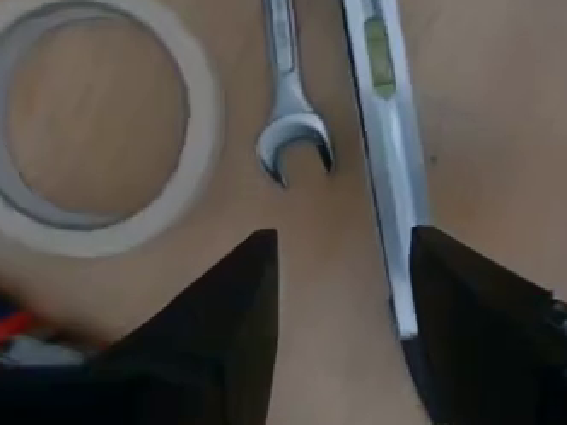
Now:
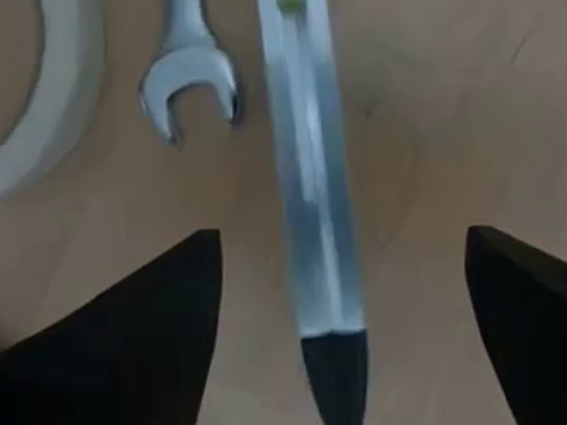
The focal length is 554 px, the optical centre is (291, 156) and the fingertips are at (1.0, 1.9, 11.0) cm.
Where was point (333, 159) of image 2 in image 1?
[419, 199]
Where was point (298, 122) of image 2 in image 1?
[391, 170]
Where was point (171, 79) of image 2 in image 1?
[279, 141]
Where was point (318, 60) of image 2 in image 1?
[404, 122]
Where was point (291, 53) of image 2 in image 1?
[384, 119]
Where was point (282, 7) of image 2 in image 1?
[376, 85]
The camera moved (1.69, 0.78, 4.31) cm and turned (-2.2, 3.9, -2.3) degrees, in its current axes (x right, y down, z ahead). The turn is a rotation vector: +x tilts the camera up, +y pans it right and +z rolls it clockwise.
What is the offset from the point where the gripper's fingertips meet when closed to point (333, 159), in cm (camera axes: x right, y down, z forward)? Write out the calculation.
Same point in image 1: (419, 199)
Lens distortion: small
Corrected for the turn = (419, 199) rotated by (2.2, -3.9, 2.3) degrees = (378, 181)
Disparity in x = 378 - 333 = 45 px
Pixels from centre = 378 - 291 = 87 px
Depth = (focal length * move right - pixels from centre * move ahead) / disparity = (554 * 1.69 - 87 * 4.31) / 45 = (936.26 - 374.97) / 45 = 561.29 / 45 = 12.5 cm
Right of the camera = (x - centre x) * depth / focal length = (333 - 291) * 12.5 / 554 = 0.9 cm
Down from the camera = (y - centre y) * depth / focal length = (159 - 156) * 12.5 / 554 = 0.1 cm
Offset = (right, down, depth) - fingertips = (0.9, 0.1, 12.5) - (1.0, 1.9, 11.0) = (-0.1, -1.8, 1.5) cm
Would closing now pinch that exact spot? no
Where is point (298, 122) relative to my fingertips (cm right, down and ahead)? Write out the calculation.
Same point in image 1: (391, 170)
Lens distortion: small
Corrected for the turn = (391, 170) rotated by (2.2, -3.9, 2.3) degrees = (352, 152)
Disparity in x = 352 - 298 = 54 px
Pixels from centre = 352 - 291 = 61 px
Depth = (focal length * move right - pixels from centre * move ahead) / disparity = (554 * 1.69 - 61 * 4.31) / 54 = (936.26 - 262.91) / 54 = 673.35 / 54 = 12.5 cm
Right of the camera = (x - centre x) * depth / focal length = (298 - 291) * 12.5 / 554 = 0.2 cm
Down from the camera = (y - centre y) * depth / focal length = (122 - 156) * 12.5 / 554 = -0.8 cm
Offset = (right, down, depth) - fingertips = (0.2, -0.8, 12.5) - (1.0, 1.9, 11.0) = (-0.8, -2.7, 1.5) cm
Would closing now pinch that exact spot? no
